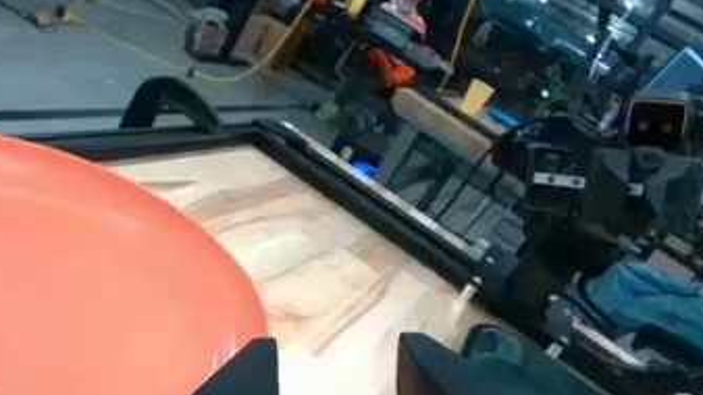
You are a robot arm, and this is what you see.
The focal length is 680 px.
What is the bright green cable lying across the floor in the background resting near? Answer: The cable is yellow, not green; it runs near a cardboard box.
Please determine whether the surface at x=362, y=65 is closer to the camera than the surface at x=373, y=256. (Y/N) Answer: N
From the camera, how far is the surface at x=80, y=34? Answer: Approximately 366.6 cm
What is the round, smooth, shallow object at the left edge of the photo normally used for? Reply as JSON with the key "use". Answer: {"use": "serving or holding food"}
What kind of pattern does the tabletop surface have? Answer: Wood grain in joined strips
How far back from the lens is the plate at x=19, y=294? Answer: Approximately 35.0 cm
